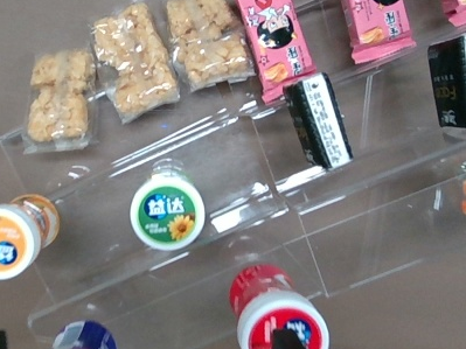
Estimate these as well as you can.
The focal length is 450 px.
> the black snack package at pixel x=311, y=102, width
3.6 centimetres.
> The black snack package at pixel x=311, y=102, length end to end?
7.2 centimetres.
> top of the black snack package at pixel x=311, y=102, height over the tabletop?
14.3 centimetres.
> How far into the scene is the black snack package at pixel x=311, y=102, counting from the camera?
34.9 centimetres.
